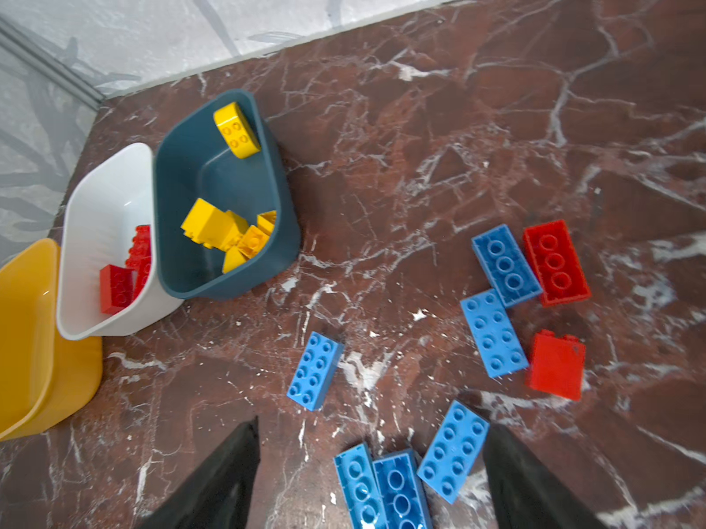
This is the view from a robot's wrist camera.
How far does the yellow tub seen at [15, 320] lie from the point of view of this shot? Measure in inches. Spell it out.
Nineteen inches
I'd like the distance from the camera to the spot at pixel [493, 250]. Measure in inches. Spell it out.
Eleven inches
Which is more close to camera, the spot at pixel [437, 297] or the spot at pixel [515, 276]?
The spot at pixel [515, 276]
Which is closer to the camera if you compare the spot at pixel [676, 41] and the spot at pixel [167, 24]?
The spot at pixel [676, 41]
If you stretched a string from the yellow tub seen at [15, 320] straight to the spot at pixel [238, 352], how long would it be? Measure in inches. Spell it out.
Sixteen inches
